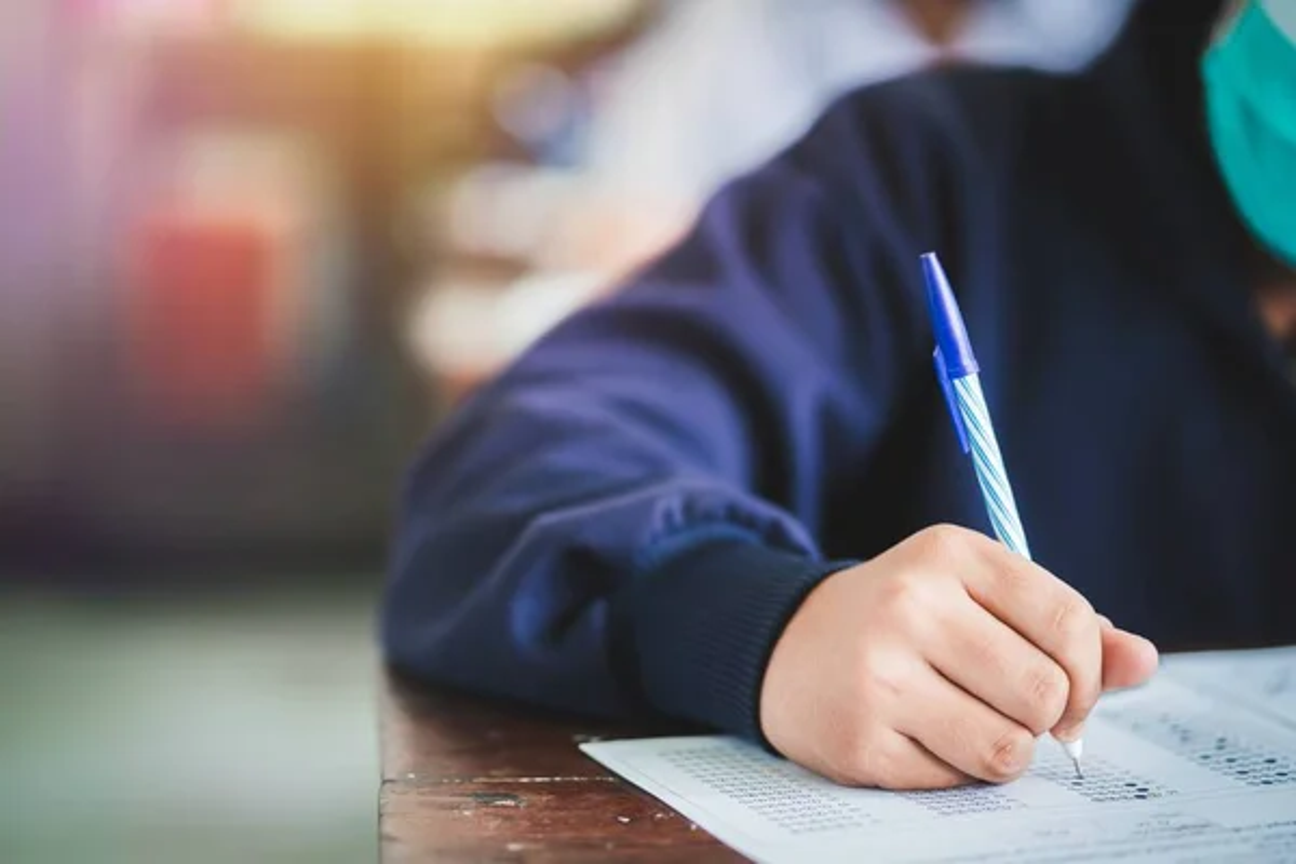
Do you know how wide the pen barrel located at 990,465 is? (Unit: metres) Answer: Roughly 0.007 m.
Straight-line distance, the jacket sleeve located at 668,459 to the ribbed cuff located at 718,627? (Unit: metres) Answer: 0.114 m
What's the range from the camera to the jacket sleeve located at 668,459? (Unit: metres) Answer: 0.838 m, roughly.
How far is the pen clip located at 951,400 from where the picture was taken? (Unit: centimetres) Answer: About 70.1 cm from the camera.
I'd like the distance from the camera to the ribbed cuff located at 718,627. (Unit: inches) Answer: Estimated at 28.9 in.
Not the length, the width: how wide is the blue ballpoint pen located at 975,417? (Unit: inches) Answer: Looks like 0.3 in.
